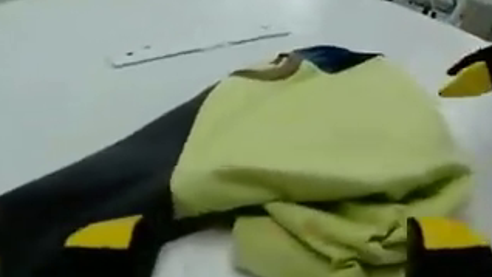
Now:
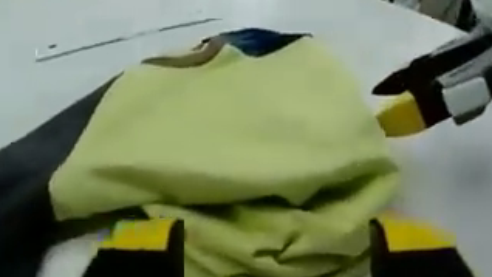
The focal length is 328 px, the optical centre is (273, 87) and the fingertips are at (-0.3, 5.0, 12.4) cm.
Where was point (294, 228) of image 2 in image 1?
[395, 219]
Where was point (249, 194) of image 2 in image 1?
[359, 191]
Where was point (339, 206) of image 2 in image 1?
[423, 203]
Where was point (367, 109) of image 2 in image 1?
[444, 123]
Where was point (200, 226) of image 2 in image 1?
[318, 219]
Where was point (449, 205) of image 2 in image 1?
out of view
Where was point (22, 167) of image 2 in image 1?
[133, 169]
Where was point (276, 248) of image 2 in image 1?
[382, 235]
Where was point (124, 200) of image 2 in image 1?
[244, 198]
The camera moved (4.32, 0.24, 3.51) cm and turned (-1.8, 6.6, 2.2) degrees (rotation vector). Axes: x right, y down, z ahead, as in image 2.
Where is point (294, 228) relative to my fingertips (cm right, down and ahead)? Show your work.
Same point in image 1: (395, 219)
Lens distortion: too large to triangulate
Depth by eye ≈ 14.2 cm
Right of the camera ≈ 1.0 cm
Down from the camera ≈ 6.6 cm
From the fingertips = (right, down, depth) - fingertips = (1.0, 6.6, 14.2) - (-0.3, 5.0, 12.4) = (1.3, 1.6, 1.8) cm
Between the fingers? no
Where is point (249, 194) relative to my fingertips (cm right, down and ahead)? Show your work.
Same point in image 1: (359, 191)
Lens distortion: too large to triangulate
Depth by eye ≈ 15.2 cm
Right of the camera ≈ -1.1 cm
Down from the camera ≈ 5.2 cm
From the fingertips = (right, down, depth) - fingertips = (-1.1, 5.2, 15.2) - (-0.3, 5.0, 12.4) = (-0.8, 0.2, 2.8) cm
Between the fingers? no
